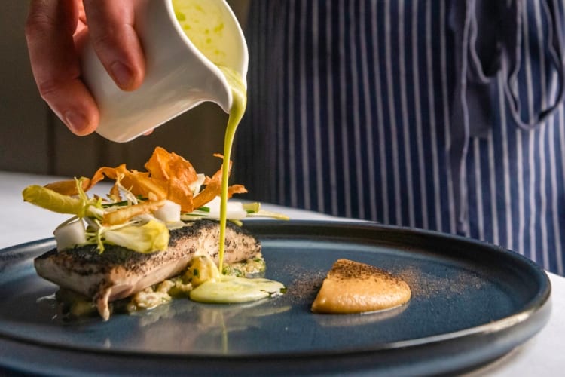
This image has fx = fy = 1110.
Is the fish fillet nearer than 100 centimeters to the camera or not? yes
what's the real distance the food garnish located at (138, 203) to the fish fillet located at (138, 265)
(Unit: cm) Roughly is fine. 5 centimeters
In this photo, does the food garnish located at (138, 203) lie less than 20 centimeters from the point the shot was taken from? no
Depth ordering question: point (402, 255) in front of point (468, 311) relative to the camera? no
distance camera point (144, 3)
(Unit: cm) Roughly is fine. 48 centimeters
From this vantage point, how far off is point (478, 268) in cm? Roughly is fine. 55 centimeters
